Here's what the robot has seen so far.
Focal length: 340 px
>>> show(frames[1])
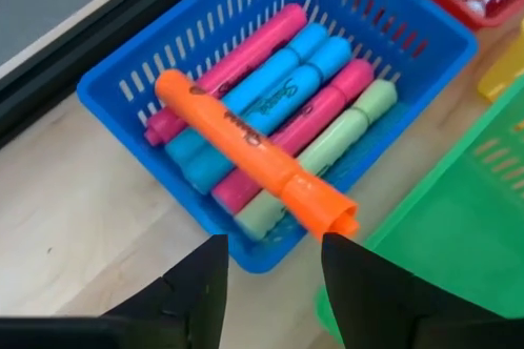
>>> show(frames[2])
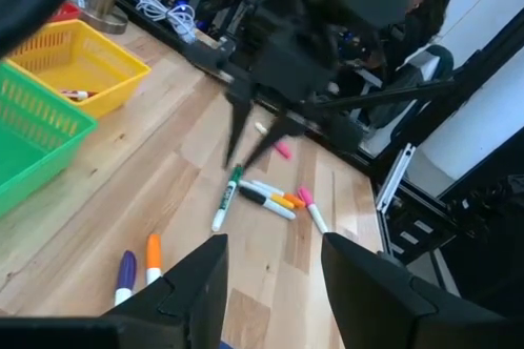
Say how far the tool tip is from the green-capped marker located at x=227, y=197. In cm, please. 31.7 cm
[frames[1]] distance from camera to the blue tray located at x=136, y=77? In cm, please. 16.6 cm
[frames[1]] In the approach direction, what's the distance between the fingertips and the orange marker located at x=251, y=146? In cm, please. 3.8 cm
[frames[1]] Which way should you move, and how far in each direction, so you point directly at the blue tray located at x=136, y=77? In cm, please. 6.5 cm to the left, then 5.1 cm up
